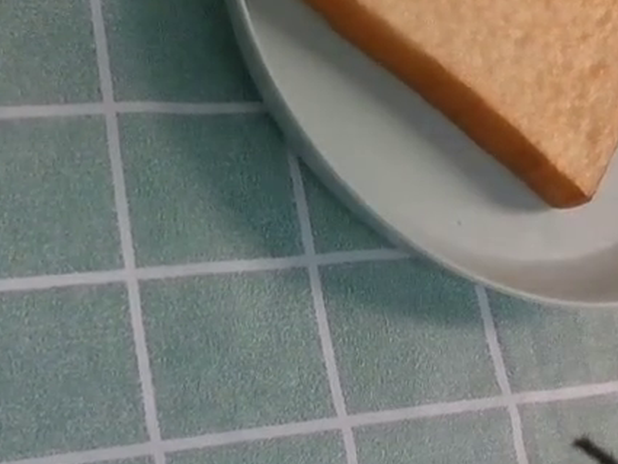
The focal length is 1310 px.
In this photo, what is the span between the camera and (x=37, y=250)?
28.4 centimetres

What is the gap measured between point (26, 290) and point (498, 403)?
0.124 meters

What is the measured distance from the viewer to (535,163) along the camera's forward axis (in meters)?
0.336

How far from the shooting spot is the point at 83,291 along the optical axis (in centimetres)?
28.7

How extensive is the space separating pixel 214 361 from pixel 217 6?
88mm

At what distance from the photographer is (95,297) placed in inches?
11.35

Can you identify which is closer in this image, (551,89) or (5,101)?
(5,101)

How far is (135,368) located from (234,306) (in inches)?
1.16

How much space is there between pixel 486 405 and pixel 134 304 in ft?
0.312

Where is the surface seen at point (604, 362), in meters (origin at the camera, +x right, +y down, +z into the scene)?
(0.075, 0.034, 0.354)

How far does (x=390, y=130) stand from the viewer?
13.09 inches

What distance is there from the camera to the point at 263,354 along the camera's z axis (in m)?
0.306

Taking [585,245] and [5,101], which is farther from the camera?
[585,245]

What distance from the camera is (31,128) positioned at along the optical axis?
0.290 meters

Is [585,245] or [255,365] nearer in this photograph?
[255,365]

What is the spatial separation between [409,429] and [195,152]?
0.084 metres

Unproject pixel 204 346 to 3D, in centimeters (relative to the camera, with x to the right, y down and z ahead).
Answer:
(-2.4, 2.6, 29.9)

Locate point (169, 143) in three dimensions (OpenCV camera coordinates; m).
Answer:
(-0.032, -0.021, 0.306)

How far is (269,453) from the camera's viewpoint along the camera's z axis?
0.301 metres

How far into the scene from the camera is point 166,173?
0.997 feet

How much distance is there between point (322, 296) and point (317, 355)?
0.015 meters
